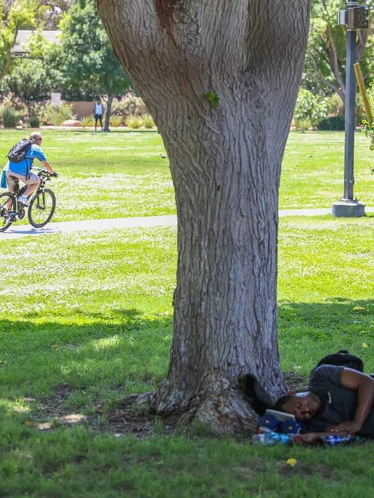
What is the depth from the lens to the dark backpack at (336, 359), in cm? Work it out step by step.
Edges: (316, 364), (364, 368)
True size across the line of sight ~ 30.0 cm
Size in the image = sqrt((364 - 316)**2 + (368 - 364)**2) = 48 px
Focal length ~ 960 px
Depth = focal length * true size / size in the image = 960 * 30.0 / 48 = 600.0 cm
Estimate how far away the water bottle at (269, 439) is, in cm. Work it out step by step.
Edges: (252, 438), (291, 438)
True size across the line of sight ~ 22.6 cm
Size in the image = 291 - 252 = 39 px
Depth = focal length * true size / size in the image = 960 * 22.6 / 39 = 556.3 cm
